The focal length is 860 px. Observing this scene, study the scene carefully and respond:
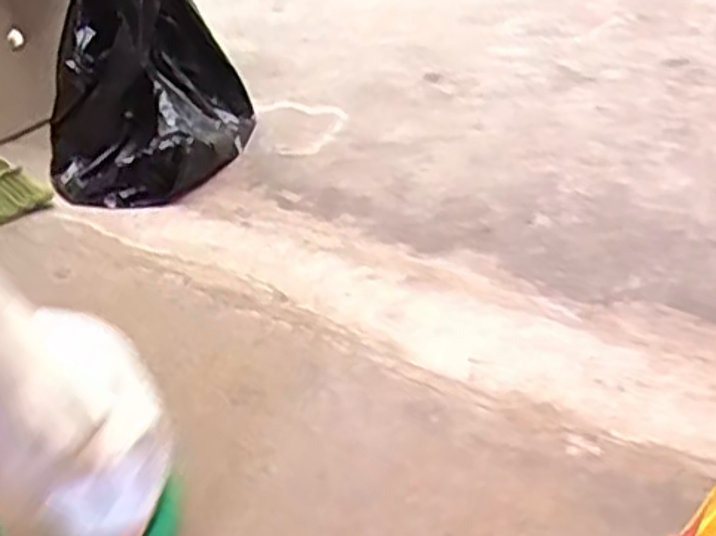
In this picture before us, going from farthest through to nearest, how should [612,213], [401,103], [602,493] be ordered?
[401,103]
[612,213]
[602,493]

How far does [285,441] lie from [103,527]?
273 millimetres

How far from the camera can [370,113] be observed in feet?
6.400

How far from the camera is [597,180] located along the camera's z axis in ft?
5.223

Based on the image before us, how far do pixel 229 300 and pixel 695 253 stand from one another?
77.3cm

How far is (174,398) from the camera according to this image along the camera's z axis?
125.2 centimetres

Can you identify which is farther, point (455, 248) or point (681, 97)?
point (681, 97)

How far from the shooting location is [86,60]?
1.776 metres

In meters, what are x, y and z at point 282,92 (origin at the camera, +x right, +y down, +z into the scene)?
(-0.189, -0.442, 2.157)

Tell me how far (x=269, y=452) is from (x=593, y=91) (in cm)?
111.5

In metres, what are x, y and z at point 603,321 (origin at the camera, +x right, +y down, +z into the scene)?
(0.379, 0.083, 1.300)

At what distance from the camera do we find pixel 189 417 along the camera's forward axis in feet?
4.013

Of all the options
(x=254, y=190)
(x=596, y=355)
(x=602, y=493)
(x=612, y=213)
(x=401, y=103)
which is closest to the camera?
(x=602, y=493)

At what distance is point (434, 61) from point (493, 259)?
0.766 meters

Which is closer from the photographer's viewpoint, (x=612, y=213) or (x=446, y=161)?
(x=612, y=213)

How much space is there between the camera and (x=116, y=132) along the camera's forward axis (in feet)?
5.830

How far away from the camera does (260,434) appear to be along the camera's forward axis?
1.186 metres

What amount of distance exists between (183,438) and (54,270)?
499 mm

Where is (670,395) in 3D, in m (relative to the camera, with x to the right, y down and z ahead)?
(0.427, 0.175, 1.151)

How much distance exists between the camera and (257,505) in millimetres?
1088

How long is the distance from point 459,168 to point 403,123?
203 millimetres

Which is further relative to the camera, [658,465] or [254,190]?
[254,190]

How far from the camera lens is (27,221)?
1.664 metres
